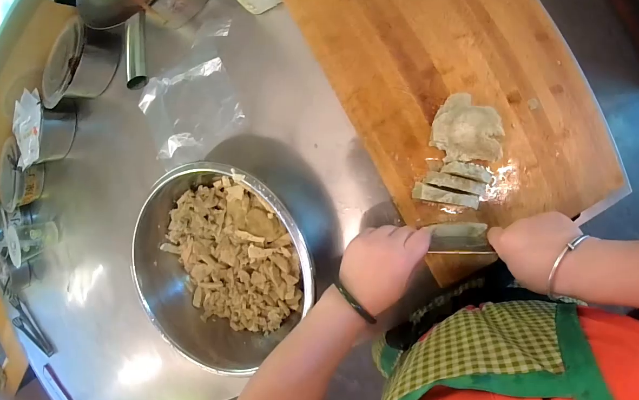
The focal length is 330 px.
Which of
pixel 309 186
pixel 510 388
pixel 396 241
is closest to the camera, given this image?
pixel 510 388

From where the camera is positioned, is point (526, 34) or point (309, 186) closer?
point (526, 34)

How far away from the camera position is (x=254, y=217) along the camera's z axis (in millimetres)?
421

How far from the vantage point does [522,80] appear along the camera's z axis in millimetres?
357

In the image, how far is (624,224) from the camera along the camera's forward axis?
109.6cm

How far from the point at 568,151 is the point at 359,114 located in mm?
284

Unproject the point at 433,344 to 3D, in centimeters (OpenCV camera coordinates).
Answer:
(9.1, 11.9, 24.4)

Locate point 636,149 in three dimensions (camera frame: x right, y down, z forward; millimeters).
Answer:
(1413, -301, 995)

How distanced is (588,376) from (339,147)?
1.986 feet

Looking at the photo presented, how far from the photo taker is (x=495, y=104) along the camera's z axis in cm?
36.9

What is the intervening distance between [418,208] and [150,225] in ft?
1.270

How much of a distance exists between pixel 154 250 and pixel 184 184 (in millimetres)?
110

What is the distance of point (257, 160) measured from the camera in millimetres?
483

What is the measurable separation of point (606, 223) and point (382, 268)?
5.168ft

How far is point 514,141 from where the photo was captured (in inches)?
14.50

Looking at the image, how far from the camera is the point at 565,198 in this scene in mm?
353

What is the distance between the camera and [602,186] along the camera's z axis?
33.4cm

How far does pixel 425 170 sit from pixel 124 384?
2.373 m

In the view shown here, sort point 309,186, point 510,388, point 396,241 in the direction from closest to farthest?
point 510,388, point 396,241, point 309,186

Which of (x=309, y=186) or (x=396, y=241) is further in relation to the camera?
(x=309, y=186)

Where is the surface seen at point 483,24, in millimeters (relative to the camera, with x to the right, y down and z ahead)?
(201, -245, 363)

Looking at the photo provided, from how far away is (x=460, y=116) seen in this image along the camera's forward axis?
367 millimetres

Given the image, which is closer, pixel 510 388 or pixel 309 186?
pixel 510 388
